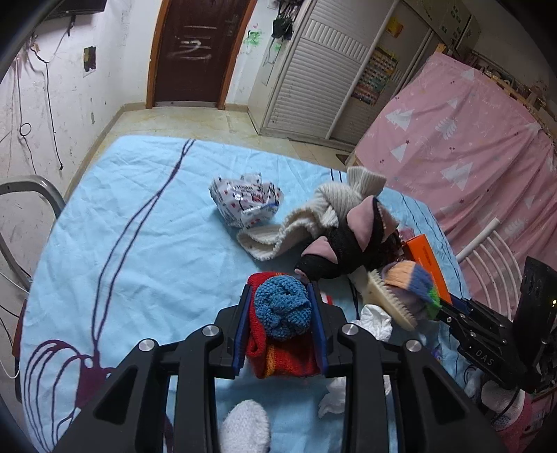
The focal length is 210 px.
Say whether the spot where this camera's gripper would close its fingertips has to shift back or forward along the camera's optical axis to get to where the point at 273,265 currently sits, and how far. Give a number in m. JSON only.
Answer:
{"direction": "forward", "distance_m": 0.049}

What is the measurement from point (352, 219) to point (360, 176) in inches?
2.37

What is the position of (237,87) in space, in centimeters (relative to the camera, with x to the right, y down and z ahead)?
(-46.0, -164.8, 190.0)

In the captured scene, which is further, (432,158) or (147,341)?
(432,158)

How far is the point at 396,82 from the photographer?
1.632 metres

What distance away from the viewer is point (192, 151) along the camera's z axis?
0.235 metres

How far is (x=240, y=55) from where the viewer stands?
158.0cm

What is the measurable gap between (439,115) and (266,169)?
5.060ft

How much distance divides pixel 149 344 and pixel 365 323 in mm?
134

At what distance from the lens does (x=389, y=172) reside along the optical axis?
55.00 inches

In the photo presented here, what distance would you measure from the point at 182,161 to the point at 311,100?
1922 millimetres

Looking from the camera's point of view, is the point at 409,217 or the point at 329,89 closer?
the point at 409,217

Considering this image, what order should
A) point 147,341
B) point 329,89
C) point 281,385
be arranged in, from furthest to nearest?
1. point 329,89
2. point 281,385
3. point 147,341

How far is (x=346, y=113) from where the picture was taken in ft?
6.309

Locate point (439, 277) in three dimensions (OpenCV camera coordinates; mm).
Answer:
(162, 40, 171)

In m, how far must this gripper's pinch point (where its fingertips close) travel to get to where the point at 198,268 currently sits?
0.068

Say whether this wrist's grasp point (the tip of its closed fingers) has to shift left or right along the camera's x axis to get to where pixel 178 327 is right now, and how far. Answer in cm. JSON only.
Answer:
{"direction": "left", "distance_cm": 6.8}

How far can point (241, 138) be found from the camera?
1.740m

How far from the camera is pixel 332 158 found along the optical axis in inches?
80.85

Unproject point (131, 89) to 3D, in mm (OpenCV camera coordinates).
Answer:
(-1556, -1552, 1415)

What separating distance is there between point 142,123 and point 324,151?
1853mm

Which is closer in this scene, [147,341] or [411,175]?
[147,341]

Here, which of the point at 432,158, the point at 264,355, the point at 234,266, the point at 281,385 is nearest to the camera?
the point at 264,355

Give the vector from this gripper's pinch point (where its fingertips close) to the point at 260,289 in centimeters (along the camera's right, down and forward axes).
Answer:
(-0.9, -0.9, -2.6)

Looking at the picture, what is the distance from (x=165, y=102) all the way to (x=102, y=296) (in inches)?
98.74

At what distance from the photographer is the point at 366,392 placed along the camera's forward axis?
0.046 meters

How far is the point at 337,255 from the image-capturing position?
16.1 centimetres
